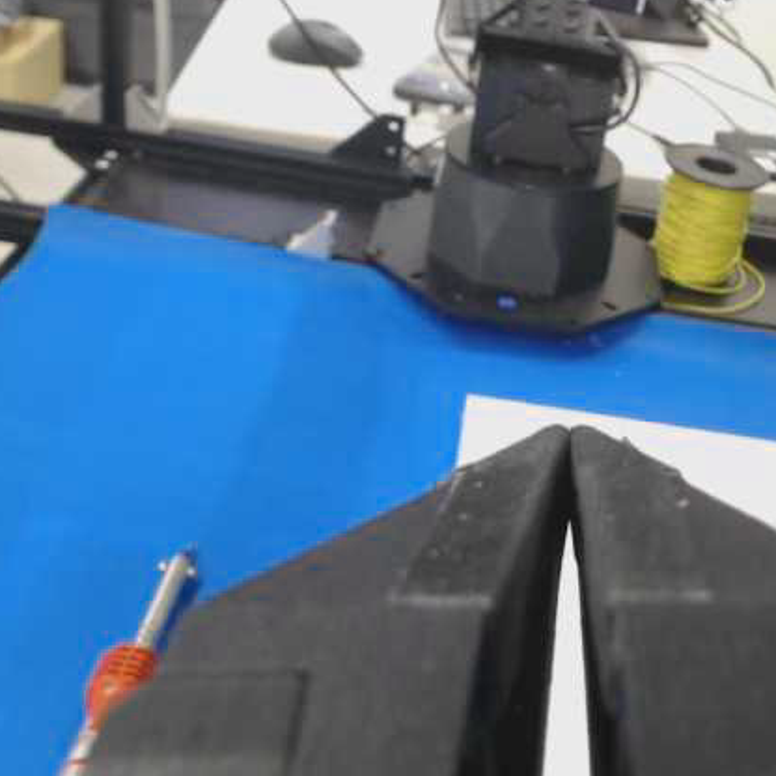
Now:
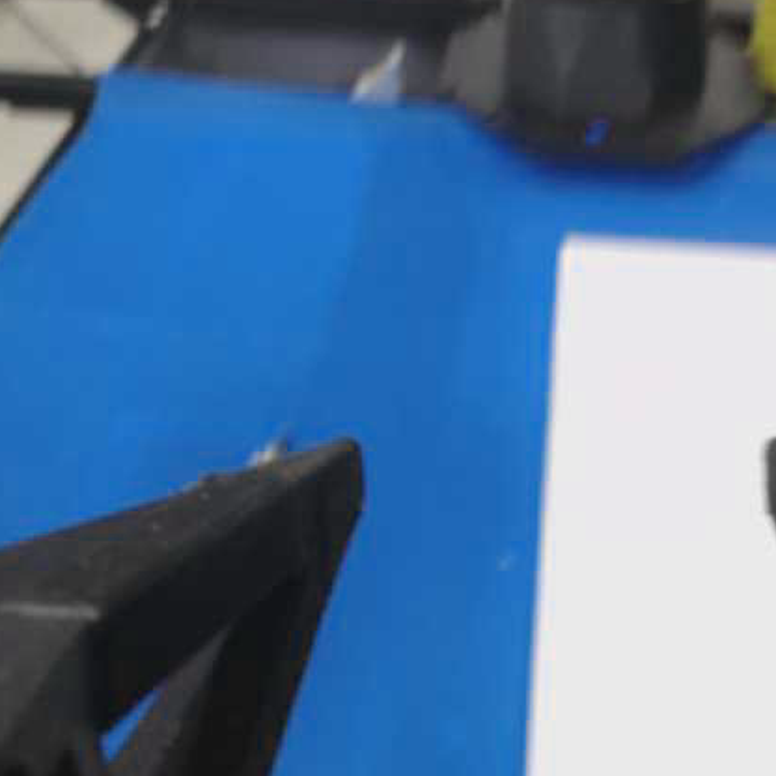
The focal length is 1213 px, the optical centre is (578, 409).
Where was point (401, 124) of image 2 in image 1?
[328, 279]
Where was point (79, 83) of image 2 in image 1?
[22, 209]
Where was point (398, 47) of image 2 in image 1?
[332, 211]
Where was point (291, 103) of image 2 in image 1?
[226, 250]
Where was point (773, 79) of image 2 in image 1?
[670, 269]
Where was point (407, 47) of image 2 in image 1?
[341, 212]
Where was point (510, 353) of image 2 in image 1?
[410, 489]
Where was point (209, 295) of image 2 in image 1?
[132, 414]
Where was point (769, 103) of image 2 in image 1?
[665, 290]
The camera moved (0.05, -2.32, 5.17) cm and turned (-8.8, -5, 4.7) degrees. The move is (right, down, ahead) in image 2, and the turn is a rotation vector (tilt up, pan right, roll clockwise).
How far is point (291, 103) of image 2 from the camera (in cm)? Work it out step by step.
Same point in image 1: (226, 250)
Lens distortion: small
With the camera's turn undone = (226, 250) rotated by (8.8, 5, -4.7) degrees = (310, 87)
Shift in x = 310 - 291 = 19 px
Pixels from centre = 310 - 578 = -268 px
Depth = (focal length * move right - pixels from centre * move ahead) / shift = (1213 * 0.05 - (-268) * 5.17) / 19 = (60.65 - (-1385.56)) / 19 = 1446.21 / 19 = 76.1 cm
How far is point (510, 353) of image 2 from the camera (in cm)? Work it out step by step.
Same point in image 1: (410, 489)
Lens distortion: small
With the camera's turn undone = (410, 489) rotated by (8.8, 5, -4.7) degrees = (516, 312)
Shift in y = 312 - 353 = -41 px
Pixels from centre = 312 - 409 = -97 px
Depth = (focal length * move down - pixels from centre * move ahead) / shift = (1213 * (-2.32) - (-97) * 5.17) / (-41) = (-2814.16 - (-501.49)) / (-41) = -2312.67 / (-41) = 56.4 cm
